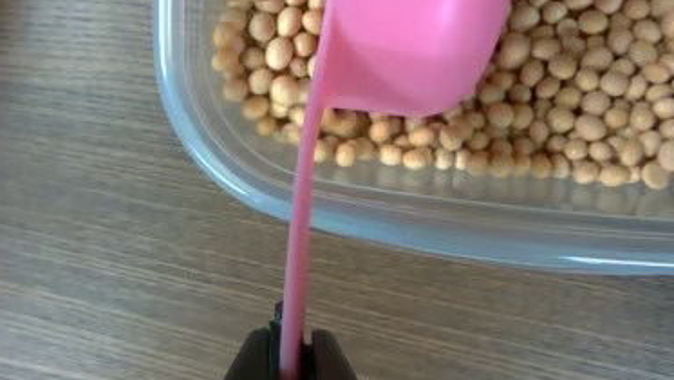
Tell me how far into the scene the point at <602, 176> sits, measured from the camera.
(A) 0.283 m
(B) 0.154 m
-> B
From where this photo was taken, how far away is the point at <93, 134>?
(A) 0.391 m
(B) 0.214 m
-> B
Of the point at <44, 205> and the point at <327, 64>, which has the smaller depth?
(A) the point at <44, 205>
(B) the point at <327, 64>
-> B
